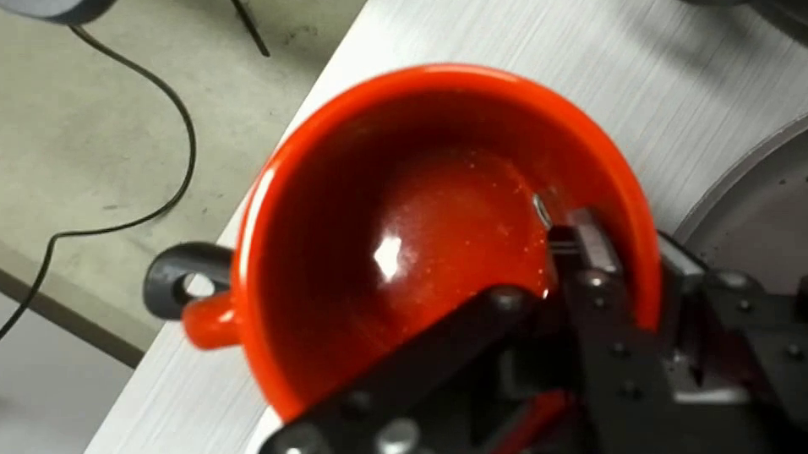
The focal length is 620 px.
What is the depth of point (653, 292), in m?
0.142
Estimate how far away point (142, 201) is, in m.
1.278
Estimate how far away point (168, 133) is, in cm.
126.6
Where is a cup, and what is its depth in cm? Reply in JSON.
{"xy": [440, 232], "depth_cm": 20.5}
